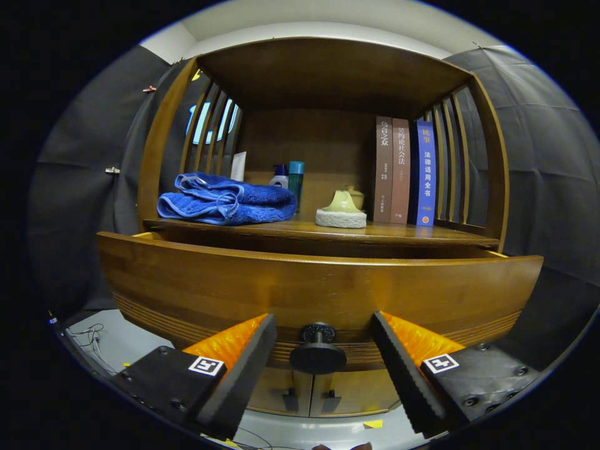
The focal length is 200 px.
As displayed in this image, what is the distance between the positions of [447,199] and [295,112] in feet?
1.642

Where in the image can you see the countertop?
(420, 234)

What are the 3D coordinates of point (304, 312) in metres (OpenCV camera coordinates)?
(0.002, 0.072, 0.136)

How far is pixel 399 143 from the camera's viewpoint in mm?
367

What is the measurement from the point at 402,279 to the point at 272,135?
566mm

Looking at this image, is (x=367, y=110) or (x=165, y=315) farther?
(x=367, y=110)

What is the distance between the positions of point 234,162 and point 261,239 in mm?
352

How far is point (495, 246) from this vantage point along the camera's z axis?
19.6 cm

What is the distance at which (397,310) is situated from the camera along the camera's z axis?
0.428ft

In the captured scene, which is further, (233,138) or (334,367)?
(233,138)

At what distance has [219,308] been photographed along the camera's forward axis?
0.468 feet

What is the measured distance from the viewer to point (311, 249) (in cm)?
23.1

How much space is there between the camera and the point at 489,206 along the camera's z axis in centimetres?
21.8

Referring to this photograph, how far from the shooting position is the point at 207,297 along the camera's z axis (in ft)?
0.469

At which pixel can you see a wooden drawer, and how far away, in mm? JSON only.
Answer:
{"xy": [320, 284], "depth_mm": 134}

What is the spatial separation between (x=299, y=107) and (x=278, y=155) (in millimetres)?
193

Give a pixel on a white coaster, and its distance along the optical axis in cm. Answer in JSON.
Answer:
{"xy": [341, 221], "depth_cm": 27.1}

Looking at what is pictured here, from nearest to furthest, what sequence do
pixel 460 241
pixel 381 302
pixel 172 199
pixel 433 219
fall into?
pixel 381 302
pixel 460 241
pixel 172 199
pixel 433 219

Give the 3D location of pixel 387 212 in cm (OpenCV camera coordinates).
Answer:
(17.7, -3.1, 38.9)

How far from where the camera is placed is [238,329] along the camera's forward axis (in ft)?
0.367

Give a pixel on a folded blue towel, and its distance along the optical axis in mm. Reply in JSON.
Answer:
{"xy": [226, 200], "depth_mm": 249}
